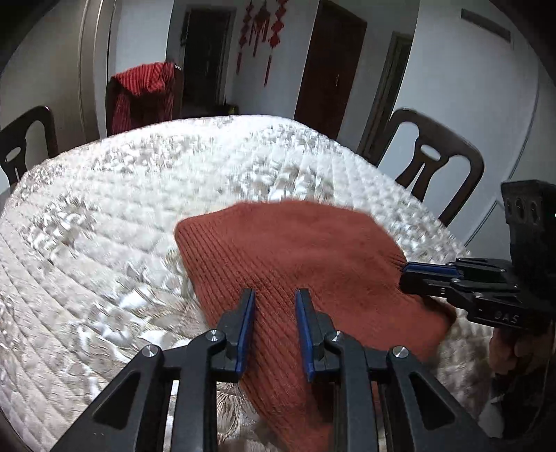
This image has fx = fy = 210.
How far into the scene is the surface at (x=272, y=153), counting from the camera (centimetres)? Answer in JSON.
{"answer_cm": 36.8}

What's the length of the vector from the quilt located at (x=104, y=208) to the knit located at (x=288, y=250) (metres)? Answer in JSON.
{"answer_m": 0.239}

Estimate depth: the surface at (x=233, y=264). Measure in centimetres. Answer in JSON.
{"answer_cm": 14.3}

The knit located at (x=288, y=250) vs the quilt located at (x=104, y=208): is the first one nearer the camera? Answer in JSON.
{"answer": true}

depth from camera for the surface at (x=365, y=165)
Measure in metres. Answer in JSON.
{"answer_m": 0.418}

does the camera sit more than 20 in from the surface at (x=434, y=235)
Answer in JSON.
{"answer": false}

